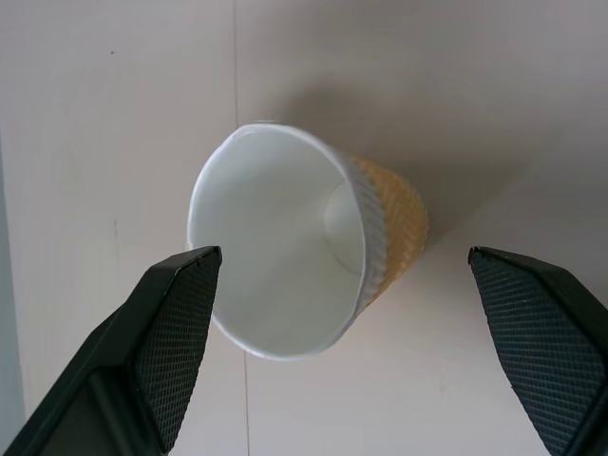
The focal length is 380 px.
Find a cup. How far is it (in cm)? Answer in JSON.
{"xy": [305, 251], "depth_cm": 19.1}
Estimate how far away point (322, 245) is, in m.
0.20
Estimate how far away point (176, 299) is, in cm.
7.2
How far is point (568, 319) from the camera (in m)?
0.07
